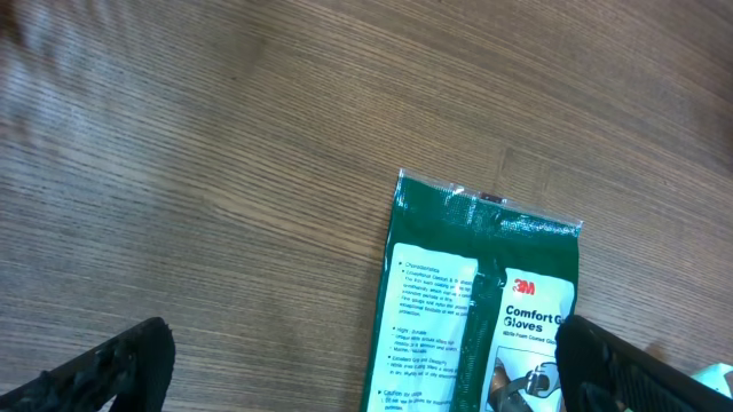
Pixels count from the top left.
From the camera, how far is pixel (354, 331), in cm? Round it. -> 21 cm.
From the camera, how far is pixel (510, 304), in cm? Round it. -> 22 cm.
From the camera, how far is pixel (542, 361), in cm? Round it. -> 23 cm.
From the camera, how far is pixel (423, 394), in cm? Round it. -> 21 cm.
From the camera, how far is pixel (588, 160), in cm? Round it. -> 27 cm.
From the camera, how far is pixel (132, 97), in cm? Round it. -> 19 cm.
